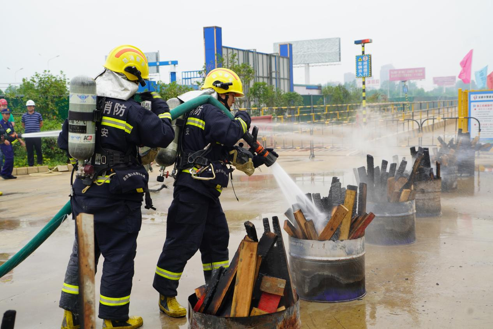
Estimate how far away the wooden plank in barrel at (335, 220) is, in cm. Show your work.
Edge pixels: (344, 205), (322, 240)
Real size ~ 31.0 cm
Apparent size = sqrt((344 - 322)**2 + (240 - 205)**2) = 41 px
Focal length ~ 490 px
Distance = focal length * real size / apparent size = 490 * 31.0 / 41 = 370.5 cm
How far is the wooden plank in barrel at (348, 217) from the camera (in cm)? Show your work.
Edge pixels: (352, 185), (342, 240)
Real size ~ 42.1 cm
Apparent size = sqrt((352 - 342)**2 + (240 - 185)**2) = 56 px
Distance = focal length * real size / apparent size = 490 * 42.1 / 56 = 368.4 cm
